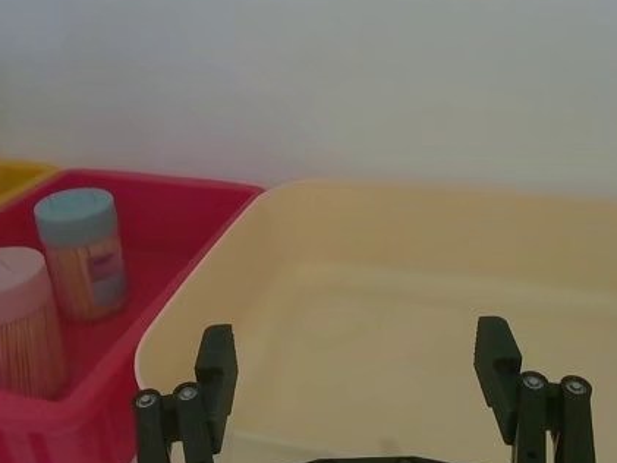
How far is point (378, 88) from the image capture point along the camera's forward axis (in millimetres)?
404

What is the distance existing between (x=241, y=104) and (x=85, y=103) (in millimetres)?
135

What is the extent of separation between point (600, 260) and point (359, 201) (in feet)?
0.571

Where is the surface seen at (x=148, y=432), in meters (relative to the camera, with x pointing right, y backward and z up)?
(-0.038, -0.139, -0.048)

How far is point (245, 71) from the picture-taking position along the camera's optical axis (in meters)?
0.424

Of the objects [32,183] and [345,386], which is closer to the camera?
[345,386]

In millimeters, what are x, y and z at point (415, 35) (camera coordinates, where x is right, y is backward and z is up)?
(72, -381, 131)

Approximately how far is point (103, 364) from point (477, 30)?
29.8 centimetres

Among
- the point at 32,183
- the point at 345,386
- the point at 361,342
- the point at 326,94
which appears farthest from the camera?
the point at 32,183

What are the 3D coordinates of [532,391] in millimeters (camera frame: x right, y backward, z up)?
(56, -143, -40)

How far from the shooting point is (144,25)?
16.85 inches

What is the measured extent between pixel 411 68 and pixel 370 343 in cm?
18.8

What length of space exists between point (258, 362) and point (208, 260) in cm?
7.6

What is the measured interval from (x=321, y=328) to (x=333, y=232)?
0.081 m

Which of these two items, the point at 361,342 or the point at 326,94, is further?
the point at 326,94

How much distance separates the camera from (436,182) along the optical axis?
1.386 feet

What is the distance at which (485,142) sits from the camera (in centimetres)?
40.1

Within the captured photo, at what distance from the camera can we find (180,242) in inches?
18.50

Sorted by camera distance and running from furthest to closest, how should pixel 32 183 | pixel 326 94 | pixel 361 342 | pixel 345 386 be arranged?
pixel 32 183 > pixel 326 94 > pixel 361 342 > pixel 345 386

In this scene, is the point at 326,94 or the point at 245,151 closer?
the point at 326,94

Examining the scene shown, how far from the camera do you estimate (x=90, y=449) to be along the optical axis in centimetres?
26.0

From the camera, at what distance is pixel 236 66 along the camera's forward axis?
0.424 m

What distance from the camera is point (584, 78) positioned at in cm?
36.6
